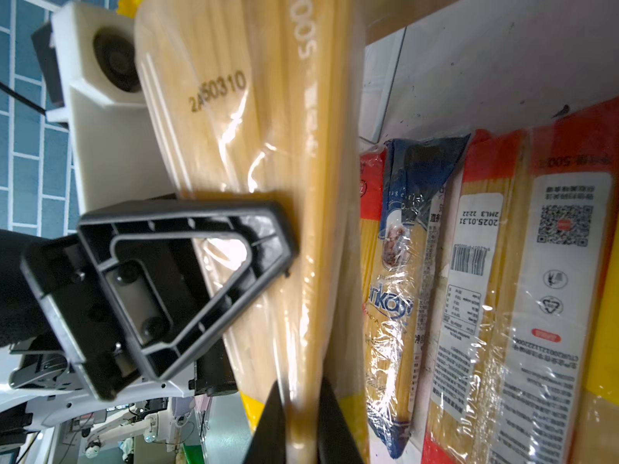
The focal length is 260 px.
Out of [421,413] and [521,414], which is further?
[421,413]

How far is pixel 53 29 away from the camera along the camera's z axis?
0.090 meters

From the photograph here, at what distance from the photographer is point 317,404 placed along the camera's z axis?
0.074 meters

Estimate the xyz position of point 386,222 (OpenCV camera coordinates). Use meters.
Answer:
(0.076, -0.008, 0.267)

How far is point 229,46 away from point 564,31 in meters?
0.261

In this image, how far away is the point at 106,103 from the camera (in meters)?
0.095

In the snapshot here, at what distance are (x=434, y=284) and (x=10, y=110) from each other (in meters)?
0.710

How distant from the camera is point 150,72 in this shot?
74 millimetres

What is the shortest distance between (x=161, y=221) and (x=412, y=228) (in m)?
0.215

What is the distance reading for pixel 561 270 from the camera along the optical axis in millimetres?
164

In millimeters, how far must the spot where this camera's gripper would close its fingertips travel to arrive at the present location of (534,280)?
169

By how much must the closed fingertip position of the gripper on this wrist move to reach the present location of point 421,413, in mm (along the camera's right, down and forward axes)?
(107, 103, 149)

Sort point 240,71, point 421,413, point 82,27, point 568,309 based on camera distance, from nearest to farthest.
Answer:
point 240,71 → point 82,27 → point 568,309 → point 421,413

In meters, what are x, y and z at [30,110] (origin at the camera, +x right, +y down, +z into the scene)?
(-0.505, -0.205, 0.443)

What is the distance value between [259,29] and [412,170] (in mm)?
214

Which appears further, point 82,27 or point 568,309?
point 568,309

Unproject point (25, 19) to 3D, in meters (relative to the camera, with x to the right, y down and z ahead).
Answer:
(-0.484, -0.338, 0.421)

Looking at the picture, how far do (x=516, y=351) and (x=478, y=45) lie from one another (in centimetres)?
24.1

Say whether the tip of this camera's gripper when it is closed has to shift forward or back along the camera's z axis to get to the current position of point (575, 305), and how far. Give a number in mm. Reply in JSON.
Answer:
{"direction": "forward", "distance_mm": 65}

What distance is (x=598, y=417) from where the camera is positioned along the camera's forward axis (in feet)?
0.498

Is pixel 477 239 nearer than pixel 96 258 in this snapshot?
No

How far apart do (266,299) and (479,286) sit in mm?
185

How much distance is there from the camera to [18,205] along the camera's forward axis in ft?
1.506

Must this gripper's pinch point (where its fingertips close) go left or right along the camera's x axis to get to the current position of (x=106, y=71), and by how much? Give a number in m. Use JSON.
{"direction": "left", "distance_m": 0.070}

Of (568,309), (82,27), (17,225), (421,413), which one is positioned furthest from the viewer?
(17,225)

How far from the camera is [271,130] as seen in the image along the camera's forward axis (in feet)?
0.215

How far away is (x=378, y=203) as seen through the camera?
280 mm
